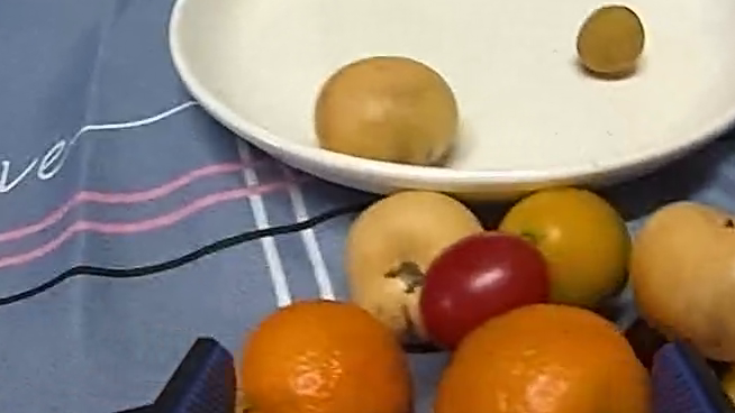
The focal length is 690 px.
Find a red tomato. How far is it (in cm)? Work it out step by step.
Pixel: (484, 284)
Endpoints: (418, 314), (540, 252)
Size in pixels = √((540 - 418)² + (314 - 252)²) = 137 px
Real size ≈ 3.1 cm
Distance from the camera = focal length × real size / size in pixels = 690 × 3.1 / 137 = 15.6 cm
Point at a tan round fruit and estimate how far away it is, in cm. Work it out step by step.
Pixel: (388, 109)
Endpoints: (316, 100), (459, 117)
Size in pixels = √((459 - 316)² + (117 - 100)²) = 144 px
Real size ≈ 4.5 cm
Distance from the camera = focal length × real size / size in pixels = 690 × 4.5 / 144 = 21.6 cm
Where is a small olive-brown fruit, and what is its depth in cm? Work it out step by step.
Pixel: (608, 38)
Endpoints: (611, 5), (611, 80)
Size in pixels = 80 - 5 = 75 px
Real size ≈ 2.9 cm
Distance from the camera = focal length × real size / size in pixels = 690 × 2.9 / 75 = 26.7 cm
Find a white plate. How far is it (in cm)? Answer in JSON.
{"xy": [734, 12], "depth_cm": 28.0}
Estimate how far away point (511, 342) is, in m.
0.12
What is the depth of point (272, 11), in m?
0.31
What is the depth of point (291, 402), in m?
0.14
